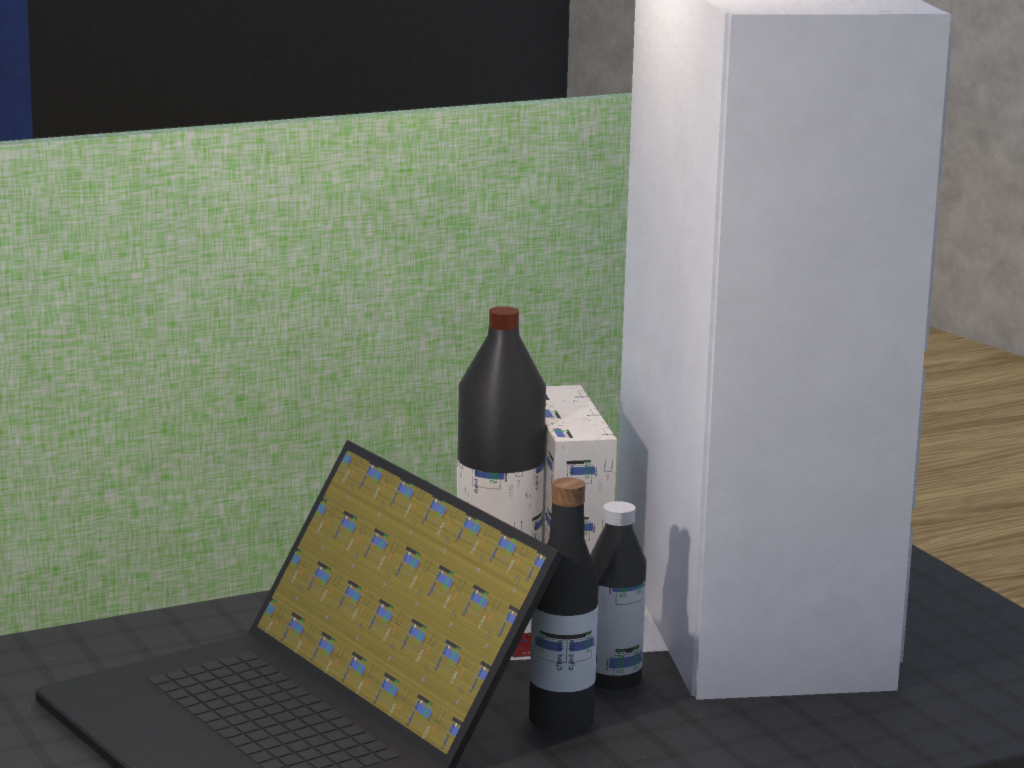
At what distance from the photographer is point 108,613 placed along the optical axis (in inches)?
109.11

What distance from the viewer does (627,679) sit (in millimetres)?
2255

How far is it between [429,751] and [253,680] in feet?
0.728

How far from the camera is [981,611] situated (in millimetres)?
2455

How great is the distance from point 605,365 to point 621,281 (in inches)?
4.30

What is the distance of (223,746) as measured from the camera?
82.63 inches

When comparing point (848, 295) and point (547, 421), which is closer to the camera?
point (848, 295)

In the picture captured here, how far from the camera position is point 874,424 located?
7.149 ft

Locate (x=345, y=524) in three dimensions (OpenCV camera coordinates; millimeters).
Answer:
(-161, 136, 2293)

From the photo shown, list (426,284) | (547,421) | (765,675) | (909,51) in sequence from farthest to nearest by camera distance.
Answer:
(426,284) → (547,421) → (765,675) → (909,51)

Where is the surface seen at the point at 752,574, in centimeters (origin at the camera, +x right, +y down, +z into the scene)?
(22.4, 17.7, 220.8)

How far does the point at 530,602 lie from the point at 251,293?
79.1 centimetres

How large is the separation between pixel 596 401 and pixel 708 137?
0.913 m

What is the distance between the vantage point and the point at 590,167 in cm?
289.7

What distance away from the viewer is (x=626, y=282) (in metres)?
2.507

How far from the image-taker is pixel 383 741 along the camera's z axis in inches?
83.27

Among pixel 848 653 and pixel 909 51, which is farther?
pixel 848 653
